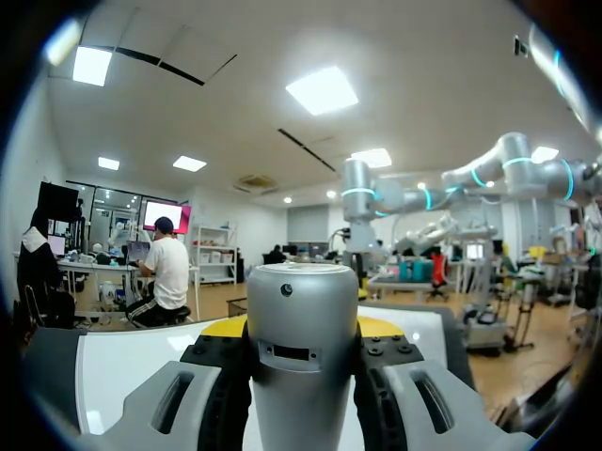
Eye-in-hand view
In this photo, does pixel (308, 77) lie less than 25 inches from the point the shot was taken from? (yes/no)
no
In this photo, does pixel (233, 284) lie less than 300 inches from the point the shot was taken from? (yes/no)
yes
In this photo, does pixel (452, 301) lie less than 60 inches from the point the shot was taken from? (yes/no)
no
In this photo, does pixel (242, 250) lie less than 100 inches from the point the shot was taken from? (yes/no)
no
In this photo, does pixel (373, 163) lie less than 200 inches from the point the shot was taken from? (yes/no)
yes
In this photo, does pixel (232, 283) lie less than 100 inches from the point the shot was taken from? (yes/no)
no
